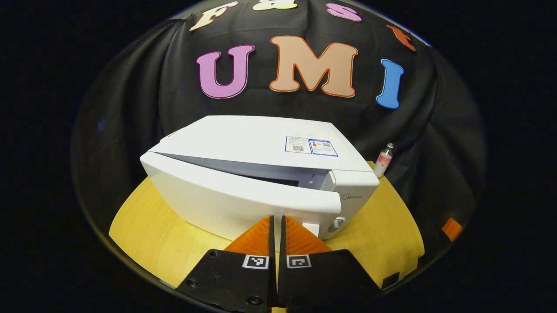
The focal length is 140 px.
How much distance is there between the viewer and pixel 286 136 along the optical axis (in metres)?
0.251

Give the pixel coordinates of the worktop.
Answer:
(174, 244)

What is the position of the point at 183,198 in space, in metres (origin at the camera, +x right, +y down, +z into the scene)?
(-0.145, 0.068, 0.170)

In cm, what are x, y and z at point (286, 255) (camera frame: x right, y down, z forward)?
(0.5, 7.0, 6.8)

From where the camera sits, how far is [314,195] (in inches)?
5.17

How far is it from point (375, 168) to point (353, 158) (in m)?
0.438

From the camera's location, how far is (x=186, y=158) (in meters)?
0.183

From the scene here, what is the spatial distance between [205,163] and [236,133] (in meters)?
0.098

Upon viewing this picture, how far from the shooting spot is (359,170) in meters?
0.168

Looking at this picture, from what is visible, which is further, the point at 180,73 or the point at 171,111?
the point at 171,111

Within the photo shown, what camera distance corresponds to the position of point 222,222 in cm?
18.7

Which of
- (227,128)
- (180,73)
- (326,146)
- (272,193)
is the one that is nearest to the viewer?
(272,193)

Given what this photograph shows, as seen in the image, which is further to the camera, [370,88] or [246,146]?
[370,88]

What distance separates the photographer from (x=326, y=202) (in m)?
0.124

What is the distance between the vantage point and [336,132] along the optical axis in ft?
0.955

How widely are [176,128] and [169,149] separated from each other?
0.648 meters

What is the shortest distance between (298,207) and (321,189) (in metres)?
0.087

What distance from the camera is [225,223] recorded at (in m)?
0.187

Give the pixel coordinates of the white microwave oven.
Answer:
(261, 143)
